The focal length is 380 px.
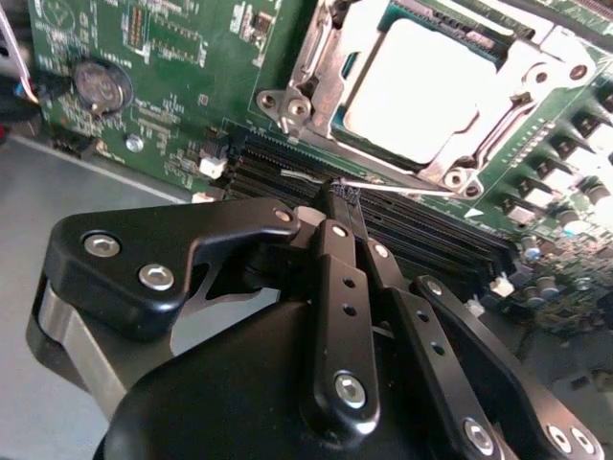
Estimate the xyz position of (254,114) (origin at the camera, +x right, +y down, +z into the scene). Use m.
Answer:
(-0.021, -0.047, 0.157)

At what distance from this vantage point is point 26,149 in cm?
17.5

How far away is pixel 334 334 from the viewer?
7.4 centimetres

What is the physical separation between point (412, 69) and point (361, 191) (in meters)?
0.057

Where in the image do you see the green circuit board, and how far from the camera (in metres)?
[173, 57], 0.146 metres

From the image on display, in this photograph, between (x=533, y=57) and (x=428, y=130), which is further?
(x=428, y=130)

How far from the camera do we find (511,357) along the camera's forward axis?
100 mm

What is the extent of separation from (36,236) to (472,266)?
195 mm

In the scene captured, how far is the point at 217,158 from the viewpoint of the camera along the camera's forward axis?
0.154 metres

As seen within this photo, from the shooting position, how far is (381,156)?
15.8cm

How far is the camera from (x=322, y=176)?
0.169 m

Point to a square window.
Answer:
(421, 91)

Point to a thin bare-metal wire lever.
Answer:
[402,187]

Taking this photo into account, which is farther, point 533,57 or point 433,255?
point 433,255

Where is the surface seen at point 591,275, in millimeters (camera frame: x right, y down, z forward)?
(142, 24, 186)

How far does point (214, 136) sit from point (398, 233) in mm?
96

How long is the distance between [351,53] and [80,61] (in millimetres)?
106

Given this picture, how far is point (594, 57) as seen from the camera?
0.122 meters

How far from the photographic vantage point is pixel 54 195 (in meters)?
0.164

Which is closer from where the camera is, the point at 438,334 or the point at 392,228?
the point at 438,334
